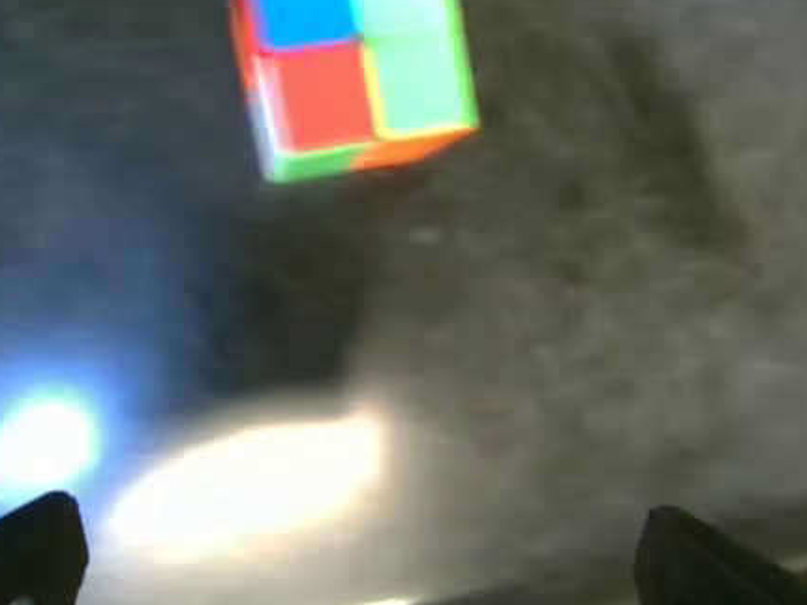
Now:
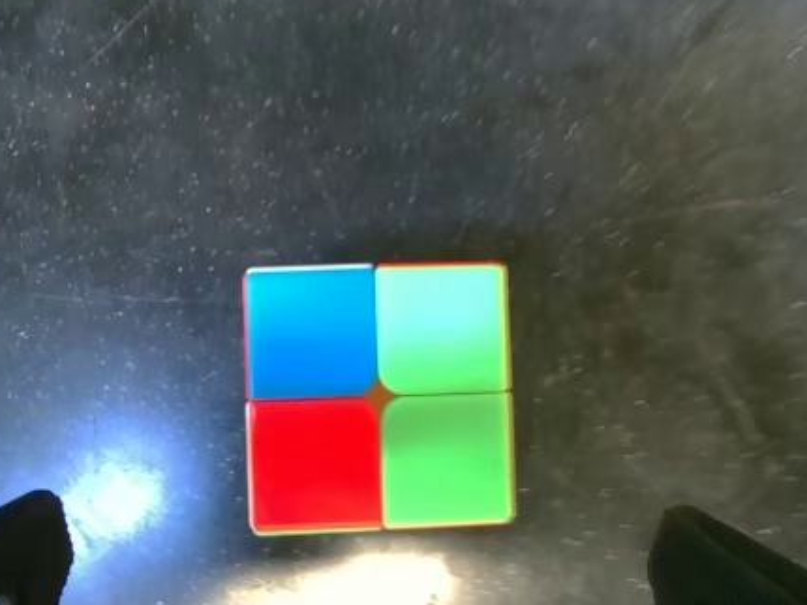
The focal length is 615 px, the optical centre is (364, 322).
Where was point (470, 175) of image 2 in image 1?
out of view
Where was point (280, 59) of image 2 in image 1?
out of view
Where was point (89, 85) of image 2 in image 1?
out of view
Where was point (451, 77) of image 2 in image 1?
out of view
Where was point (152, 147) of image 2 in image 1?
out of view
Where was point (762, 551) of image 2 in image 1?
on the gripper
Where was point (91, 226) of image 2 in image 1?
out of view
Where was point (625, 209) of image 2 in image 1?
out of view
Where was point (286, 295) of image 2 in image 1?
out of view
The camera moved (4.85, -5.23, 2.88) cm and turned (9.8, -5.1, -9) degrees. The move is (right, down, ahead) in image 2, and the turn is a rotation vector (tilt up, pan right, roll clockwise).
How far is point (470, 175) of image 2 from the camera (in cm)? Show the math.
Match in image 1: out of view, so can't triangulate
Depth ≈ 16.3 cm
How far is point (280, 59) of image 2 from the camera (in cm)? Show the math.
Match in image 1: out of view, so can't triangulate
Depth ≈ 16.4 cm
